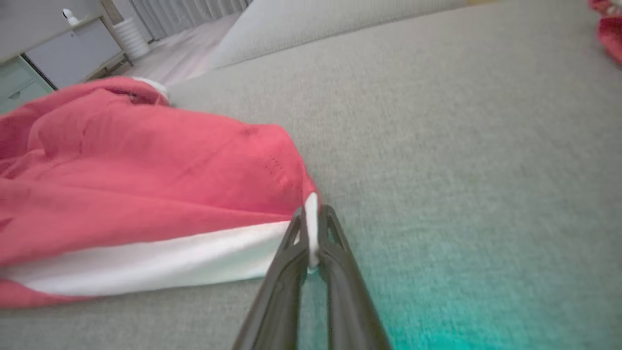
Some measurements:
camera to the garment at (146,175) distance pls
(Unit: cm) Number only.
14.7
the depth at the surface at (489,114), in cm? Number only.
12.6
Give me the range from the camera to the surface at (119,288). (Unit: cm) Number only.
11.1
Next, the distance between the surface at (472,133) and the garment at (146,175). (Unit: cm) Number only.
18.7
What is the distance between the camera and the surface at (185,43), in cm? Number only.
248.0
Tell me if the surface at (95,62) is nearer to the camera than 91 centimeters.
no
